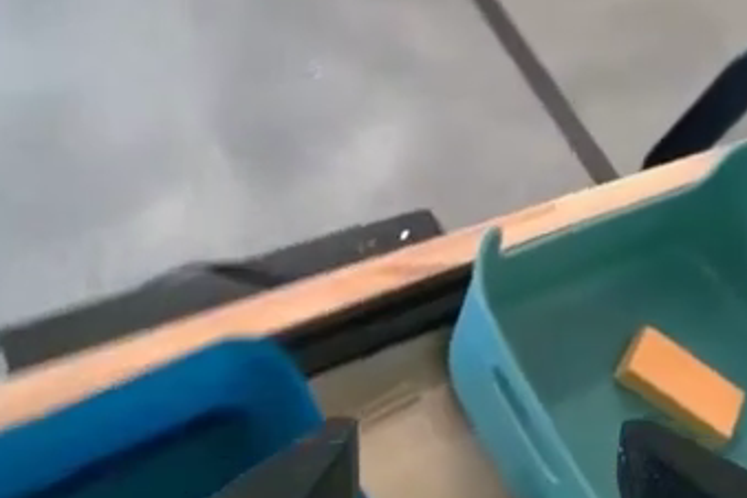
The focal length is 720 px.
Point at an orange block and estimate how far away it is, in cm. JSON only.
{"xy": [664, 375], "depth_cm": 34.5}
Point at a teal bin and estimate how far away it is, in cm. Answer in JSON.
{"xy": [688, 265], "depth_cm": 39.6}
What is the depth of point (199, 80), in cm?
138.0
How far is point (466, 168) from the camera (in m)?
1.495
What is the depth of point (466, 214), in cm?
144.4
